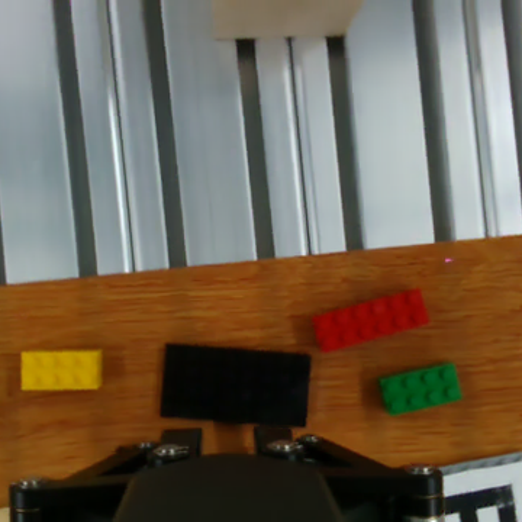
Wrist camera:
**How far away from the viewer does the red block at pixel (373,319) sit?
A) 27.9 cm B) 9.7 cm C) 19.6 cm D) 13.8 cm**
A)

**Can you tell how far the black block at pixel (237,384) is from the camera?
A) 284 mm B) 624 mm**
A)

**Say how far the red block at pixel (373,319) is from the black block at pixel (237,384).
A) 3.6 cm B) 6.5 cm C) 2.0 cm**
B)

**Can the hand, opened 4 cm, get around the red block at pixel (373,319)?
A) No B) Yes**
B)

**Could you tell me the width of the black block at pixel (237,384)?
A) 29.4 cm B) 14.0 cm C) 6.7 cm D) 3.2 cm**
D)

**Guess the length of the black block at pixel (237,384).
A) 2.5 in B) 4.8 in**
A)

